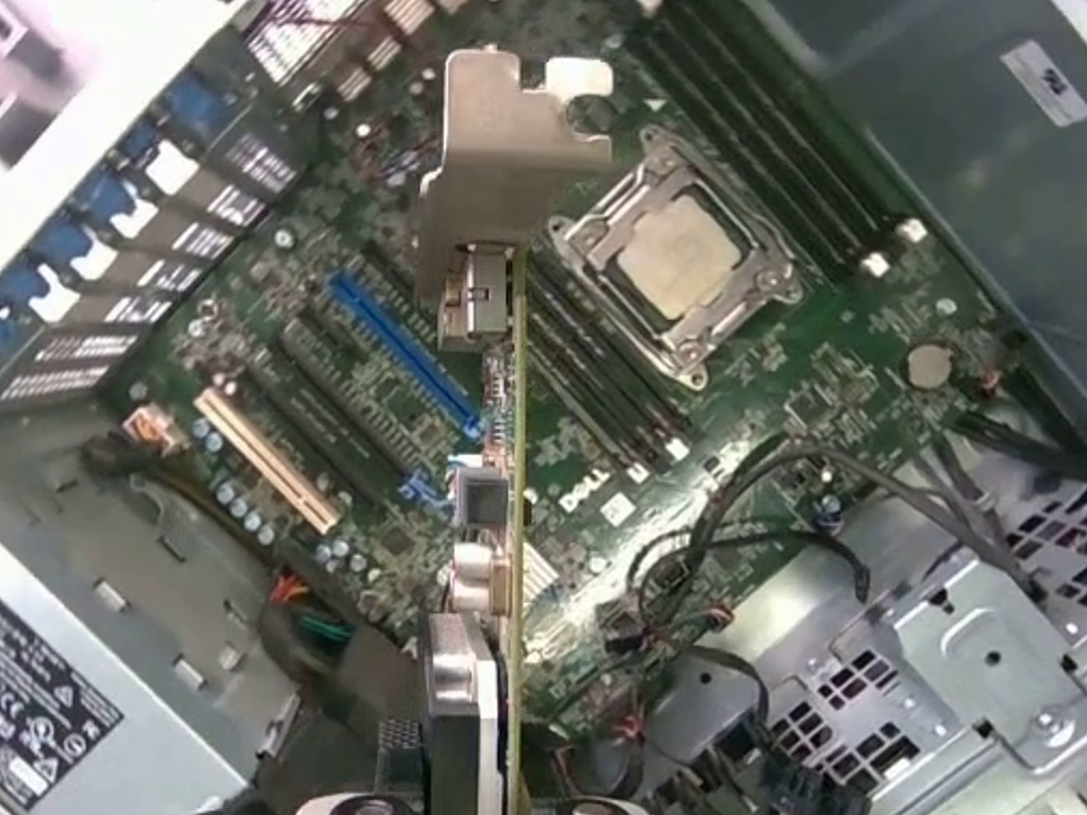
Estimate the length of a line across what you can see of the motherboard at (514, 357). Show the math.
Actual span ≈ 30.8 cm
Endpoints: (307, 561), (800, 77)
Span in the image = sqrt((800 - 307)^2 + (561 - 77)^2) = 691 px
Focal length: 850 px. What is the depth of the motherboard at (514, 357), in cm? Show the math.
Distance from the camera = focal length * actual span / span in the image = 850 * 30.8 / 691 = 37.9 cm
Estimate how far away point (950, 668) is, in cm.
32.2
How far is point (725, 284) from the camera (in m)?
0.37
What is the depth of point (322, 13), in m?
0.31
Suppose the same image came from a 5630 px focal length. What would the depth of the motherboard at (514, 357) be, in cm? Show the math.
Distance from the camera = focal length * actual span / span in the image = 5630 * 30.8 / 691 = 250.9 cm
